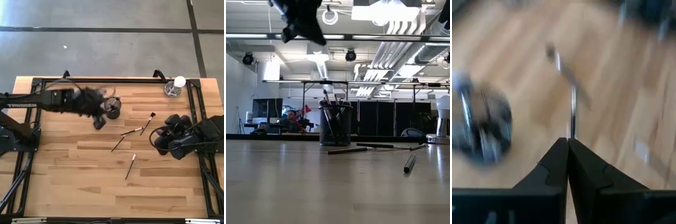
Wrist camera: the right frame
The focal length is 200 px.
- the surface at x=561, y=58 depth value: 0.415 m
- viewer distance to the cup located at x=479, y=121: 0.243 m
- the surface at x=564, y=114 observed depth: 0.364 m
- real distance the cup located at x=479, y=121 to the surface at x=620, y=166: 0.240 m
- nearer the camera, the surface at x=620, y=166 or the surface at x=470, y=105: the surface at x=470, y=105
